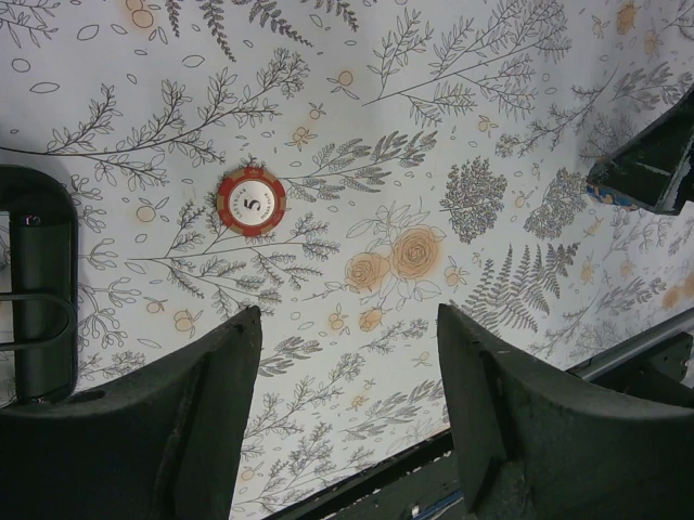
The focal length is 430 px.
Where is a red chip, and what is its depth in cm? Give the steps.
Position in the image: (252, 197)
Edges: (217, 201), (285, 201)
Size in pixels = 285 - 217 = 68 px
Physical size ~ 3.9 cm
Distance from the camera = focal length * physical size / size in pixels = 430 * 3.9 / 68 = 24.7 cm
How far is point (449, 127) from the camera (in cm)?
28.4
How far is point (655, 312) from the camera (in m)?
0.47
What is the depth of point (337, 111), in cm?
25.0
